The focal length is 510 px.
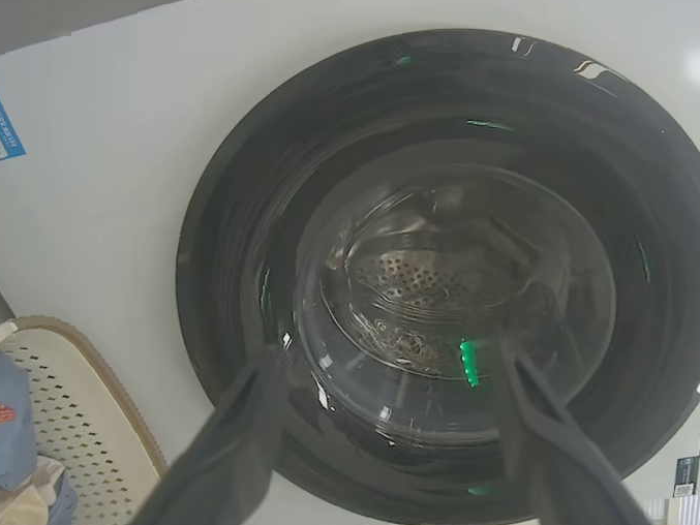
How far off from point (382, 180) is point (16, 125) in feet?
1.000

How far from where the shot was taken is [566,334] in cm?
47.2

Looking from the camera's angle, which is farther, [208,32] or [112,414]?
[112,414]

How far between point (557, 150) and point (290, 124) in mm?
202

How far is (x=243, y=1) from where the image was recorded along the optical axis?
0.382 metres

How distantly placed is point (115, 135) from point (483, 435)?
43.6 cm

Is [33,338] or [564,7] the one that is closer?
[564,7]

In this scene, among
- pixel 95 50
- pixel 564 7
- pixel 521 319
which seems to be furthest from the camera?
pixel 521 319

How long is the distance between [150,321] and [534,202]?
0.381 metres

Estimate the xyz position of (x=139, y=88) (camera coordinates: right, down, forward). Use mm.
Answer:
(-162, -134, 420)

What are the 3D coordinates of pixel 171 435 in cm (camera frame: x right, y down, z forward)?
(-20.3, 19.9, 58.8)

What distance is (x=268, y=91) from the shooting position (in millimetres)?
406

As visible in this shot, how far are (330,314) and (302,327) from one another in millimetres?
35

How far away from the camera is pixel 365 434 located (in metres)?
0.522

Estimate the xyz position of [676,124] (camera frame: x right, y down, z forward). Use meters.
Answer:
(0.232, -0.099, 0.345)

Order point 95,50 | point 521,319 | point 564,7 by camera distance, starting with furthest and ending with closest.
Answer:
1. point 521,319
2. point 95,50
3. point 564,7

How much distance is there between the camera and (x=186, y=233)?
0.432 m

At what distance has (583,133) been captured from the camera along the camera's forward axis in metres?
0.364

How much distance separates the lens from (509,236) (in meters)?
0.464

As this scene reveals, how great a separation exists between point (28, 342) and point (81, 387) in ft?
0.218

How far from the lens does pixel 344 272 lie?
501 millimetres

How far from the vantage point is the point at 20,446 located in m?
0.415

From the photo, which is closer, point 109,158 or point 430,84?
point 430,84
